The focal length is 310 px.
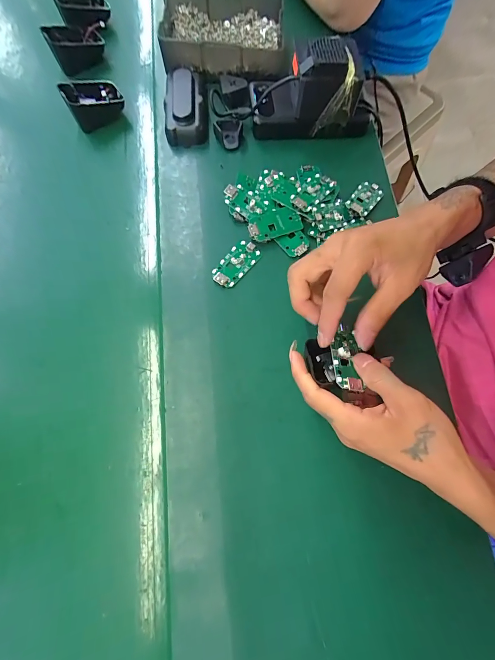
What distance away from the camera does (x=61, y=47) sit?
45.4 centimetres

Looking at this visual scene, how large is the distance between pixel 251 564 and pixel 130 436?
32.8cm

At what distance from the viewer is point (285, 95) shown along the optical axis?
41.9 centimetres

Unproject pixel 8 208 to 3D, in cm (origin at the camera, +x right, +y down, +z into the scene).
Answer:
(-29.0, -14.4, 41.2)

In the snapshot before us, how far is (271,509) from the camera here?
0.266m

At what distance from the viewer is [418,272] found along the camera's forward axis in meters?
0.243

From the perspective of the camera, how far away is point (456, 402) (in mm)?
363

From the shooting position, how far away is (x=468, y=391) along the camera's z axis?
13.87 inches

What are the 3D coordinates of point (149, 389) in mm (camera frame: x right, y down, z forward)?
(-99, 65, 318)

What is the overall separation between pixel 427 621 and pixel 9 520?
0.496 metres

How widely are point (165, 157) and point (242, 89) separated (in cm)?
13.9

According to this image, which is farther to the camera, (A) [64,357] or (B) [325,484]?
(A) [64,357]

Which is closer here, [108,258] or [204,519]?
[204,519]

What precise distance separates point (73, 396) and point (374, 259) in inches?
18.90

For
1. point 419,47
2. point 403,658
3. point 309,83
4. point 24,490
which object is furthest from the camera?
point 419,47

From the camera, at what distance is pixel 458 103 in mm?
1495

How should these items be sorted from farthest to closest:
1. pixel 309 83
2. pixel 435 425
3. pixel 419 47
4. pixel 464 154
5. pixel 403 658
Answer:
pixel 464 154 → pixel 419 47 → pixel 309 83 → pixel 403 658 → pixel 435 425

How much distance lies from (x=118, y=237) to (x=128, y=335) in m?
0.151

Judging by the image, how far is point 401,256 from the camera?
23.6cm

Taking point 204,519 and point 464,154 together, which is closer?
point 204,519

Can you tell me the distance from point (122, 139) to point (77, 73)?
5.21 inches

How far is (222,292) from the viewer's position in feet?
1.130

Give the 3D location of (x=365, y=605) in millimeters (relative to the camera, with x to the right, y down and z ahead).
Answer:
(106, 249, 245)
